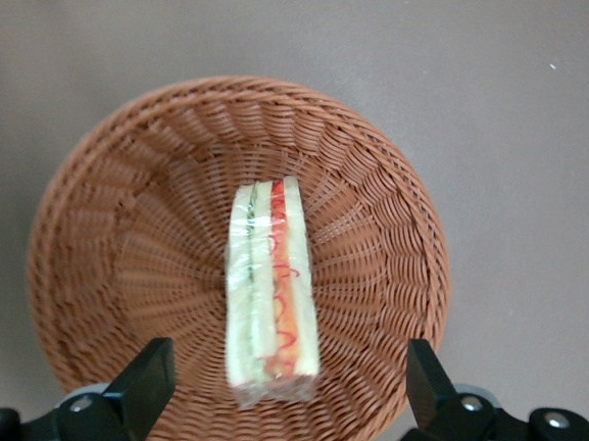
Give the depth of the basket at <126, 173> relative to the camera. Answer in m. Roughly is fine. -> about 0.29 metres
Teleop here, how wide is the sandwich at <270, 288> so I can set the jaws, in m? Roughly is fine. -> about 0.05 metres
Depth reading at the sandwich at <270, 288>, in m? Roughly is fine. -> about 0.23 metres
